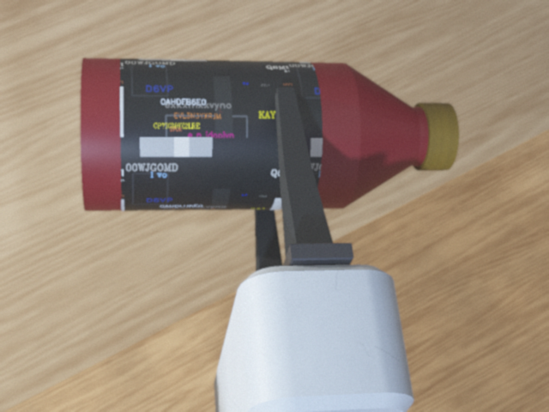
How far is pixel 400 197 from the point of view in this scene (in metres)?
1.641

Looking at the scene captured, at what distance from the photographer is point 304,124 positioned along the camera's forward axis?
13.51 inches

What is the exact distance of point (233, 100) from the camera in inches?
13.41

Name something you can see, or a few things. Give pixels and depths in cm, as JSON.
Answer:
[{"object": "bottle", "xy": [232, 133], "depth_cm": 33.8}]

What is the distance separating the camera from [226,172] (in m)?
0.343

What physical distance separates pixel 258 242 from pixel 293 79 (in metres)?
0.076

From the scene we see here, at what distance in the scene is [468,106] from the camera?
5.720 ft

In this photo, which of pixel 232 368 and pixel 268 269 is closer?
pixel 268 269

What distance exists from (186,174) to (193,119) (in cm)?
2.2

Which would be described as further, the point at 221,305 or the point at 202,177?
the point at 221,305

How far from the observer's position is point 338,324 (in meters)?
0.267

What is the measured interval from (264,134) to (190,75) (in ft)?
0.125

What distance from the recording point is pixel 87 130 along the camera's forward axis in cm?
32.9

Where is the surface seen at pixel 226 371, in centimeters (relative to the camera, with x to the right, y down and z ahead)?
(-1.7, 6.0, 31.6)

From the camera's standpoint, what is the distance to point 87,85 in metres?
0.334

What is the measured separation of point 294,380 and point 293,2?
1.692 m

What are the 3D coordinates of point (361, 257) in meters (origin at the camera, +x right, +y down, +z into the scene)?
(0.072, 0.043, 0.721)

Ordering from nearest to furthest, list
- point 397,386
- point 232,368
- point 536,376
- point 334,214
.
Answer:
point 397,386
point 232,368
point 536,376
point 334,214
